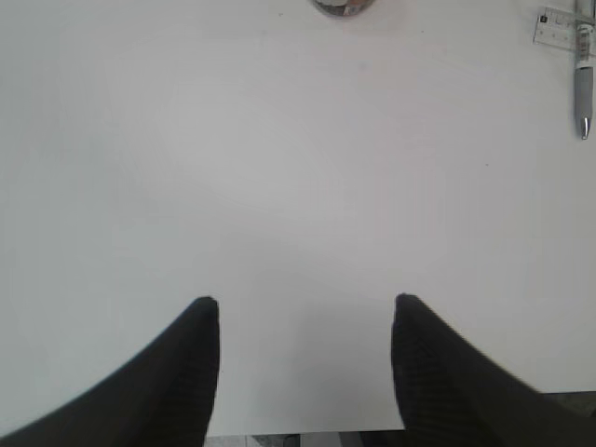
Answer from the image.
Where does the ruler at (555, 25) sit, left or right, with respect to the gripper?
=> right
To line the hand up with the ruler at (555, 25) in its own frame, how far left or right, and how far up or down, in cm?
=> right by 20 centimetres, then up by 8 centimetres
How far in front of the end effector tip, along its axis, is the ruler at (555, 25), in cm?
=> around 29 centimetres
